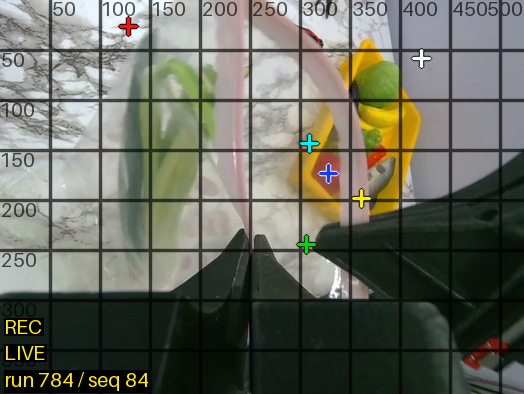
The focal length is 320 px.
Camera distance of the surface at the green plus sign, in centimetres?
57.8
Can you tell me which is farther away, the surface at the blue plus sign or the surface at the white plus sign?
surface at the white plus sign
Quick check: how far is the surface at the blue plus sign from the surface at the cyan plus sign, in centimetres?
7.4
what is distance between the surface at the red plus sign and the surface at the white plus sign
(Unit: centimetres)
71.8
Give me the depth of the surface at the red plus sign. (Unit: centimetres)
41.8
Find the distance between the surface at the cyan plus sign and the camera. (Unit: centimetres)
57.4
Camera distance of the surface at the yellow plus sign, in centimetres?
16.5
